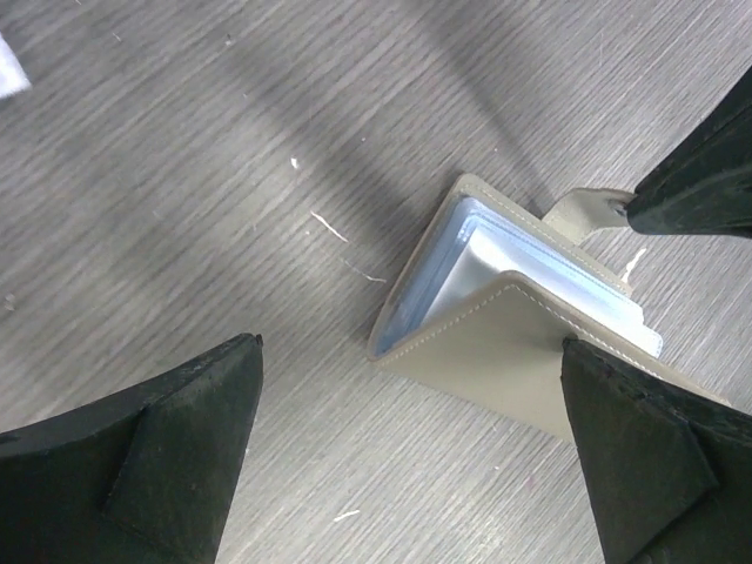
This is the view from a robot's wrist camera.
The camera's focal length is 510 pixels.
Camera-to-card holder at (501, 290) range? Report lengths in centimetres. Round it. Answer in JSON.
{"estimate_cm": 14}
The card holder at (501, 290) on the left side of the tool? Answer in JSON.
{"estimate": false}
